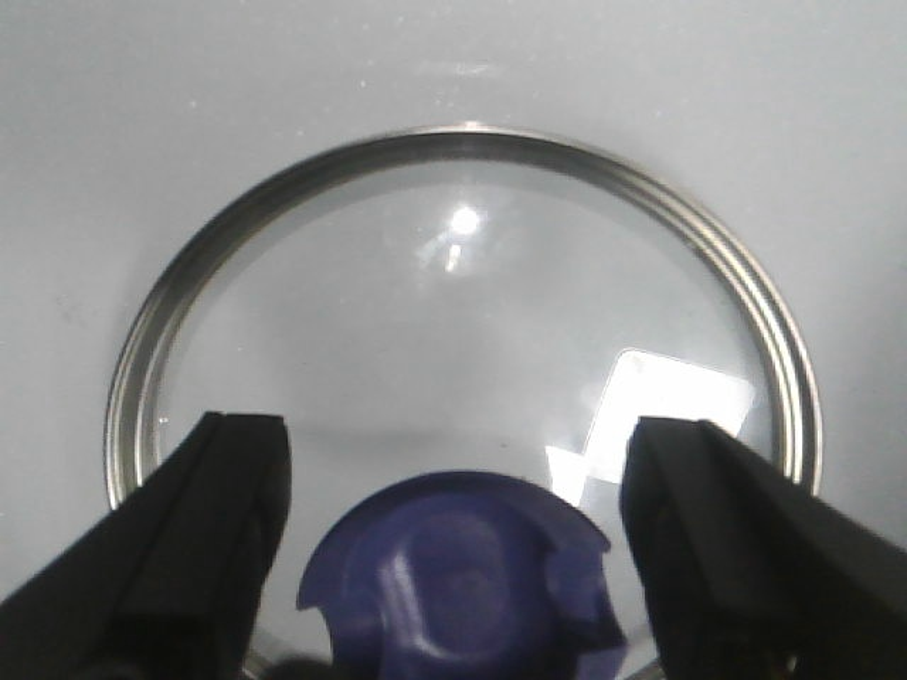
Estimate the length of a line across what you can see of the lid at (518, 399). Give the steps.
Actual size ~ 17.2 cm
Edges: (111, 396), (817, 402)
Apparent size = sqrt((817 - 111)**2 + (402 - 396)**2) = 706 px
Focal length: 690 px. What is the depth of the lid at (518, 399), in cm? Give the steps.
Distance from the camera = focal length * actual size / apparent size = 690 * 17.2 / 706 = 16.8 cm
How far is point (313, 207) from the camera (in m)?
0.161
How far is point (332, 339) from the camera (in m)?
0.170
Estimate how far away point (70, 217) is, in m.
0.162
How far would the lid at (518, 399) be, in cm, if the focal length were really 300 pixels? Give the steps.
Distance from the camera = focal length * actual size / apparent size = 300 * 17.2 / 706 = 7.3 cm
